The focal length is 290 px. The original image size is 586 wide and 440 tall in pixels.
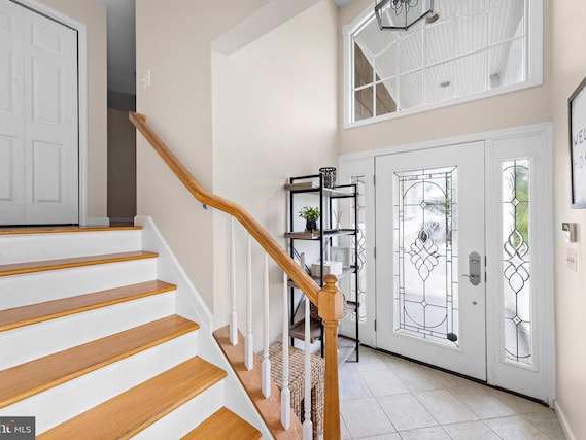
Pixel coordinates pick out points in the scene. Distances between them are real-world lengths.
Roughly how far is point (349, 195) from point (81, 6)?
341 centimetres

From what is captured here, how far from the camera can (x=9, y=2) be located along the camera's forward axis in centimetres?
261

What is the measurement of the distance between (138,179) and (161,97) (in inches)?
24.7

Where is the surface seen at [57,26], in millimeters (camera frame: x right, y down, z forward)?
(-2348, -1929, 2884)

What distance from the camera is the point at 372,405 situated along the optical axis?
7.16 ft

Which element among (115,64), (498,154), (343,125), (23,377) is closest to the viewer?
(23,377)

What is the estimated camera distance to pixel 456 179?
2.55 m

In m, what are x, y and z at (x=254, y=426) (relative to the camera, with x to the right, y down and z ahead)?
(-0.19, 1.01, 1.42)

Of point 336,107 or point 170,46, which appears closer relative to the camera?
point 170,46

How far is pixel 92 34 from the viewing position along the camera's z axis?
311 centimetres

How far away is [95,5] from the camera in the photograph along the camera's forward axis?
312 centimetres

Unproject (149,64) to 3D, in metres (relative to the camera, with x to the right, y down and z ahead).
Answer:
(-1.06, -1.15, 2.14)

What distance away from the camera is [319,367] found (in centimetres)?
196

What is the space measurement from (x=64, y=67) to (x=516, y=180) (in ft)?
14.2

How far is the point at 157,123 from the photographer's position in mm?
2082

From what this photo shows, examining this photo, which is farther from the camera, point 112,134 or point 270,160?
point 112,134

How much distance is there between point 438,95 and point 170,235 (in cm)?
264

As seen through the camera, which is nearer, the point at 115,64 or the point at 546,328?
the point at 546,328

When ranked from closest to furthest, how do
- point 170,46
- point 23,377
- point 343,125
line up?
point 23,377
point 170,46
point 343,125

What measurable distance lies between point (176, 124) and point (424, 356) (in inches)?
113

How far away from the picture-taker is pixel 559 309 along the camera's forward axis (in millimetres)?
2039

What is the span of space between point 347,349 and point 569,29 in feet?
9.49

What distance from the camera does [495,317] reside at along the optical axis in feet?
7.79
